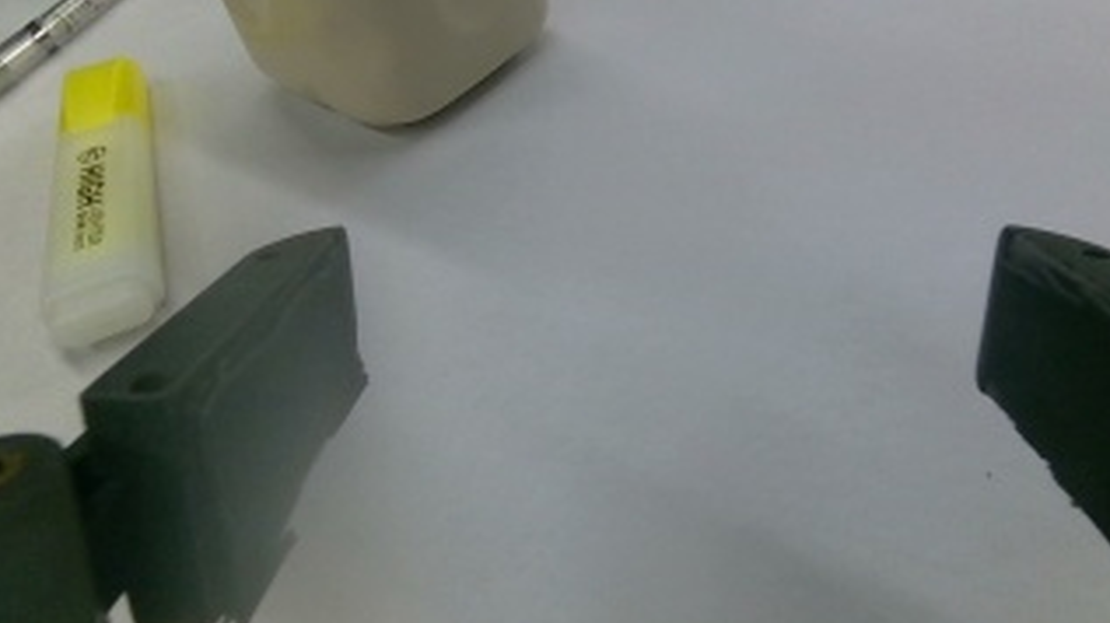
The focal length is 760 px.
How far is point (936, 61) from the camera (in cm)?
23.4
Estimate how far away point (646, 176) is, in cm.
20.7
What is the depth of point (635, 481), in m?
0.145
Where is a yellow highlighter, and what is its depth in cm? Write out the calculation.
Location: (103, 257)
Edges: (54, 203), (155, 203)
Span in the image = 155 - 54 = 101 px
True span ≈ 2.5 cm
Depth = focal length * true span / span in the image = 760 * 2.5 / 101 = 18.8 cm
